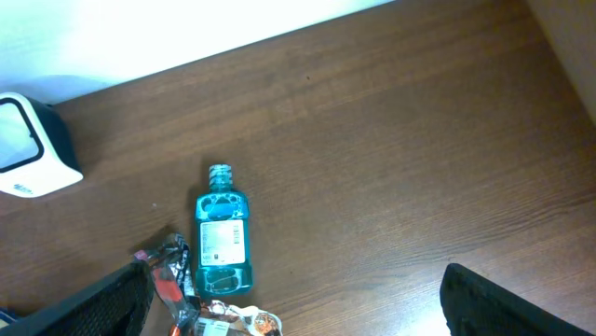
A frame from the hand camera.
| foreground pick, the spot at 458,73 vs the spot at 288,293 | The spot at 288,293. |
| depth of the spot at 178,273 | 40.8 cm. |
| measured depth of the spot at 387,152 | 46.7 cm. |
| spatial distance the spot at 458,73 to the spot at 424,233 | 27.0 cm. |
| 3D dist the spot at 288,293 to the spot at 387,152 | 25.6 cm. |
